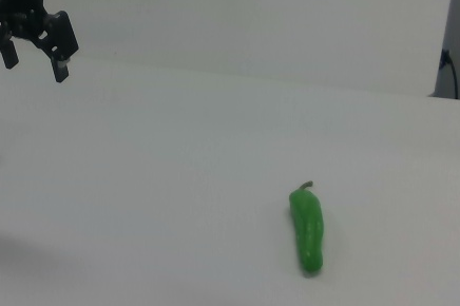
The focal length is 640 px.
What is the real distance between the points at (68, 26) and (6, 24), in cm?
8.4
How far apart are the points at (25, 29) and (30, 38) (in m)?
0.015
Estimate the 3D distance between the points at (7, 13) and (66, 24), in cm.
7.6
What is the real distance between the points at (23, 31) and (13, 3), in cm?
4.8
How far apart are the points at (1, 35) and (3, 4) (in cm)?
7.9
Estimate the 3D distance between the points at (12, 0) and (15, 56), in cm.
14.4
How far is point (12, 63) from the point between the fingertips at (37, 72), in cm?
4.4
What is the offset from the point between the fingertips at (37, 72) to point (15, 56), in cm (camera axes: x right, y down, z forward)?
-3.5, -2.3, 1.8
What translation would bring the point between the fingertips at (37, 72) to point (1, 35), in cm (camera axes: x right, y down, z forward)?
-4.3, -4.9, -3.6
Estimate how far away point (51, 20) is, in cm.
80.4
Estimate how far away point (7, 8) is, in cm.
80.0
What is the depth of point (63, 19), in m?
0.818
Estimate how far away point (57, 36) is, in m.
0.815
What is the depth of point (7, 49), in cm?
90.5
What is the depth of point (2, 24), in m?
0.848
